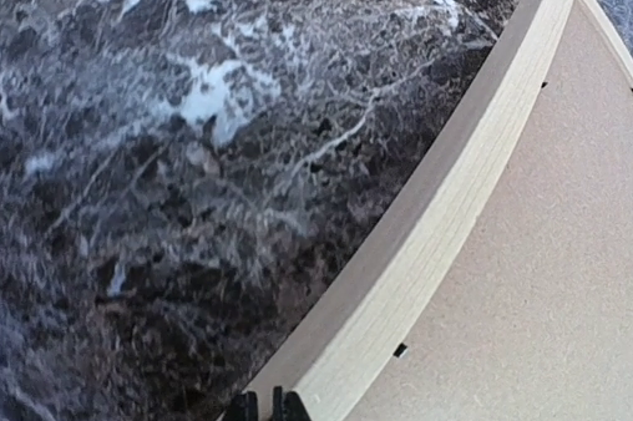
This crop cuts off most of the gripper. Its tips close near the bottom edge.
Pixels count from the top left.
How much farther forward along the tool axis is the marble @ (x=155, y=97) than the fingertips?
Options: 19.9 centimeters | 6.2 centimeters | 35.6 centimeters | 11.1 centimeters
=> 6.2 centimeters
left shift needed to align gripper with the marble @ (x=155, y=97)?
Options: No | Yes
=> Yes
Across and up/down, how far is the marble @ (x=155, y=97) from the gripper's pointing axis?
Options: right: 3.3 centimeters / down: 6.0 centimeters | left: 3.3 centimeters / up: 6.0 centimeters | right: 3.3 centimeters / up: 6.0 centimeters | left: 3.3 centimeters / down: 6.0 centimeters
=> left: 3.3 centimeters / up: 6.0 centimeters
